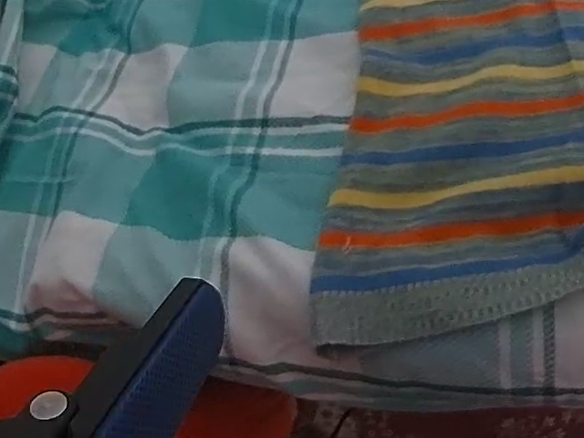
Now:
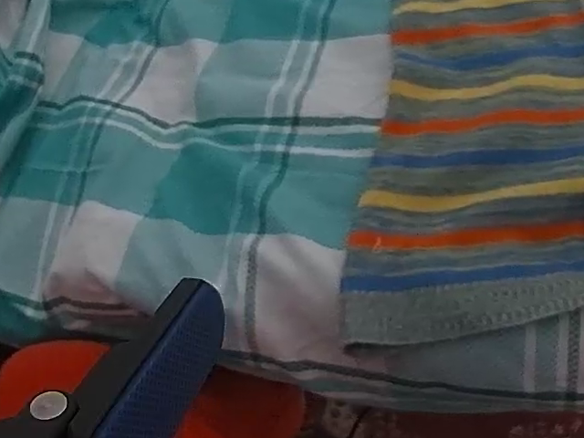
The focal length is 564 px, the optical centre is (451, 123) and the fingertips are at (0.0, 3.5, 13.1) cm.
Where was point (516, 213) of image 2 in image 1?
[487, 207]
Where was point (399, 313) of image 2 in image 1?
[370, 313]
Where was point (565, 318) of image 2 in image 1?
[538, 313]
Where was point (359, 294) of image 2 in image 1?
[329, 295]
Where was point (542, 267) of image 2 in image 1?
[514, 262]
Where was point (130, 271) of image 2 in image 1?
[106, 279]
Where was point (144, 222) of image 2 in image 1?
[119, 230]
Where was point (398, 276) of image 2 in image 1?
[368, 275]
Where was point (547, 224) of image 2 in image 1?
[517, 217]
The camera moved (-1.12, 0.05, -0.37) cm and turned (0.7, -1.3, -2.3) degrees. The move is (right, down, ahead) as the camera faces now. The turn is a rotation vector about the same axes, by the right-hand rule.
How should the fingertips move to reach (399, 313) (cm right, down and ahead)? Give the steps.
In image 1: (370, 313)
Lens distortion: too large to triangulate
Depth by eye ≈ 26.1 cm
Right of the camera ≈ -2.5 cm
Down from the camera ≈ 9.2 cm
From the fingertips = (right, down, depth) − fingertips = (-2.5, 9.2, 26.1) − (0.0, 3.5, 13.1) = (-2.5, 5.7, 13.0) cm
Between the fingers? no
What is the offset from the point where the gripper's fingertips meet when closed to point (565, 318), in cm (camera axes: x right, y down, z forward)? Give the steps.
In image 1: (538, 313)
Lens distortion: too large to triangulate
Depth by eye ≈ 25.8 cm
Right of the camera ≈ 5.5 cm
Down from the camera ≈ 9.5 cm
From the fingertips = (right, down, depth) − fingertips = (5.5, 9.5, 25.8) − (0.0, 3.5, 13.1) = (5.5, 6.0, 12.7) cm
Between the fingers? no
